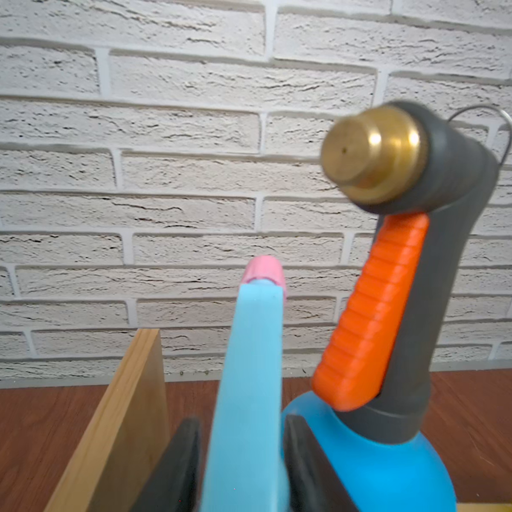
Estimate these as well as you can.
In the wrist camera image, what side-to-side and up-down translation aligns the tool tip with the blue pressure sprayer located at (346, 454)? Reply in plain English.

0.042 m right and 0.032 m down.

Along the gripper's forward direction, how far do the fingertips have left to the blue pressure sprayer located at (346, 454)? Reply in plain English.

0.011 m.

